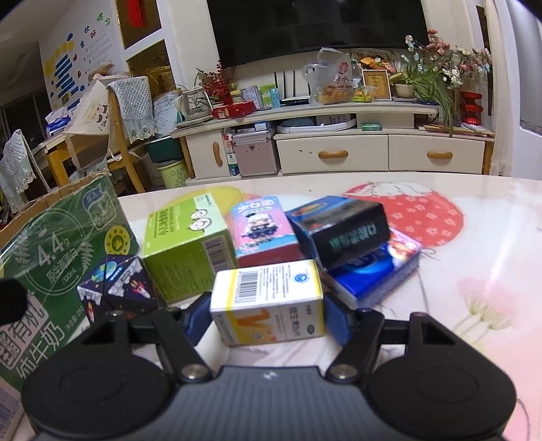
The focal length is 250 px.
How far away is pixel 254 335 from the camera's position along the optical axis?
12.6cm

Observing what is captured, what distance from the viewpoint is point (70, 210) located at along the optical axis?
0.168 m

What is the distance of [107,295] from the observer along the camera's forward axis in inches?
4.89

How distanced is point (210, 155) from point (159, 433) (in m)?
1.333

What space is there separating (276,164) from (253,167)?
11.4cm

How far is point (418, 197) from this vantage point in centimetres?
23.9

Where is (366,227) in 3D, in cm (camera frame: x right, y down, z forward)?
(5.2, -0.6, 12.8)

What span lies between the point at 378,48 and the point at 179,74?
45.95 inches

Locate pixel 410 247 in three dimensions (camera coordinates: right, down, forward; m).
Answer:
(0.092, 0.006, 0.147)

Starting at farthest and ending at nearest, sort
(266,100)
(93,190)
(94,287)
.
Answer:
(266,100) → (93,190) → (94,287)

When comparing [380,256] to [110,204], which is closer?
[380,256]

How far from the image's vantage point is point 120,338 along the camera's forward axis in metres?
0.066

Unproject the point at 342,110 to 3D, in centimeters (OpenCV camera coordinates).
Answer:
(31.3, -54.9, 95.5)

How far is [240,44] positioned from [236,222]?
1348mm

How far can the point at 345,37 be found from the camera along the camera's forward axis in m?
0.910

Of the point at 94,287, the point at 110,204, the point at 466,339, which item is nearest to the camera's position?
the point at 466,339

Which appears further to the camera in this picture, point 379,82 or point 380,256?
point 379,82

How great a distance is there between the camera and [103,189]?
8.11 inches

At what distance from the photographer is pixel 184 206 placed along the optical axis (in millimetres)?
213

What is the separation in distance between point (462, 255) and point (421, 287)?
5.5 cm

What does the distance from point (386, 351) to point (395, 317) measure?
0.106ft

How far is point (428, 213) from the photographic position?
0.213 m

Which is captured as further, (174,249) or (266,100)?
(266,100)
